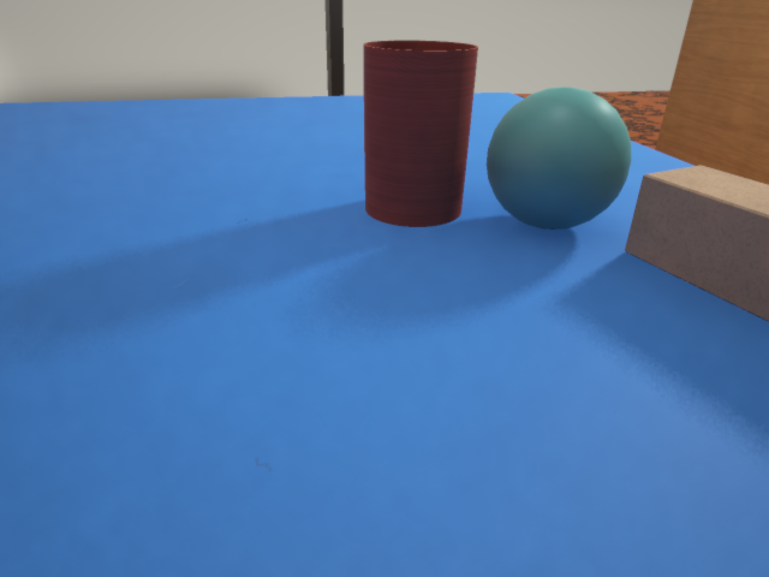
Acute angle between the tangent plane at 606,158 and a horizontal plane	76 deg
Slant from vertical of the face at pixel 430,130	1 deg
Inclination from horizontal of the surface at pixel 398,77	90 deg
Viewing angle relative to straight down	61 deg
